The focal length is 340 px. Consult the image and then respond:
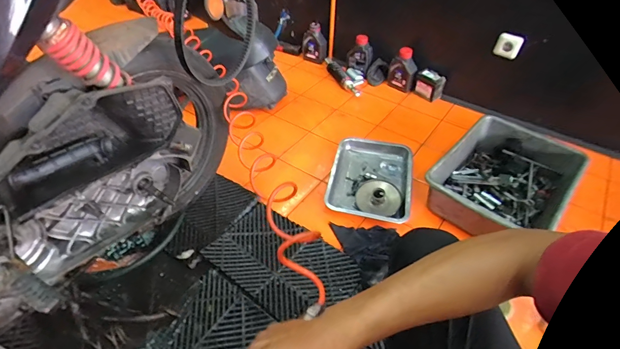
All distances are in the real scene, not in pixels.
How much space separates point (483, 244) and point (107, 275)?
89.1 centimetres

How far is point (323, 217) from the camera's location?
1062 millimetres

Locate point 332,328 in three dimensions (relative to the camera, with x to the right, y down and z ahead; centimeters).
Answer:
(2.4, 16.8, 36.7)

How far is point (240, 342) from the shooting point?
0.791 m

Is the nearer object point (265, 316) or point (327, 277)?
point (265, 316)

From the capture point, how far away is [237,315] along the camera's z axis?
83.2 centimetres

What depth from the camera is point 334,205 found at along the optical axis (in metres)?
1.044

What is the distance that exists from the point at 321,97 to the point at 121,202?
98.3cm

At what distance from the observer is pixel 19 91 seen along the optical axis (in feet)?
1.929

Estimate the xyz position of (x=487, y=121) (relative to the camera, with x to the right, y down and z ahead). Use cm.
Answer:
(63.2, -18.9, 120.1)

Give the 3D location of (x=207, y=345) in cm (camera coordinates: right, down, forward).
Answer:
(-23.7, 39.8, 78.3)

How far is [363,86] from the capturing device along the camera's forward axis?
5.180 feet

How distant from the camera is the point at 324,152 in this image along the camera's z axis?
1295 millimetres

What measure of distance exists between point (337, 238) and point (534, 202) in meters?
0.641

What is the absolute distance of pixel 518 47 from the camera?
51.64 inches

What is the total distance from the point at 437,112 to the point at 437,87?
0.146 metres

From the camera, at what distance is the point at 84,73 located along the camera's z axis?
0.568 m

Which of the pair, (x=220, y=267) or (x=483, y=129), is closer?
(x=220, y=267)

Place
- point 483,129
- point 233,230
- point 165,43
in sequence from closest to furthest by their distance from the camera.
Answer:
point 165,43 < point 233,230 < point 483,129

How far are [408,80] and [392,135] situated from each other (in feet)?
1.106

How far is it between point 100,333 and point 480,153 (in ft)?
4.160

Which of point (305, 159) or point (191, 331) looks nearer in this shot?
point (191, 331)

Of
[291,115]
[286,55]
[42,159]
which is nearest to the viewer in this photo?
[42,159]
